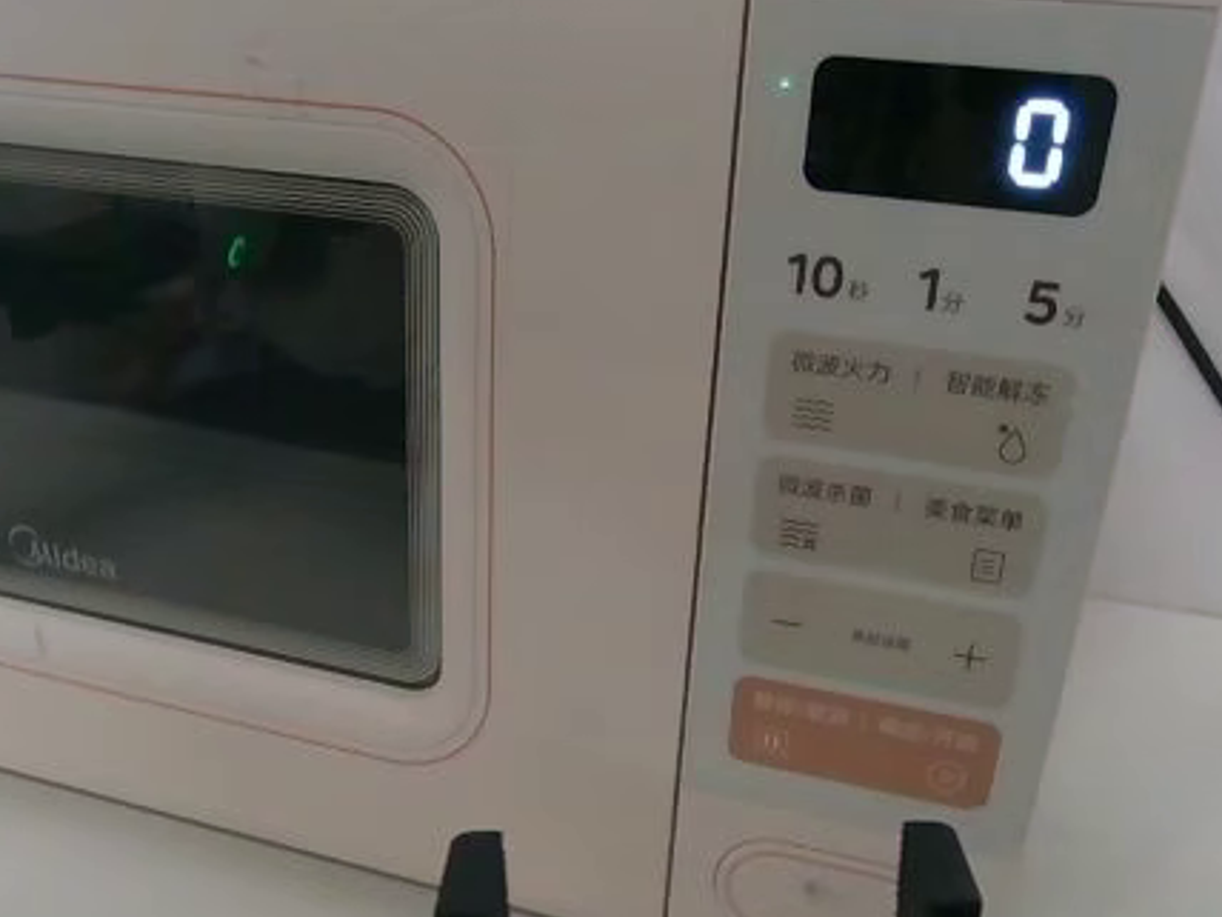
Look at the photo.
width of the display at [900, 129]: 0.9 inches
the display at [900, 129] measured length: 2.1 inches
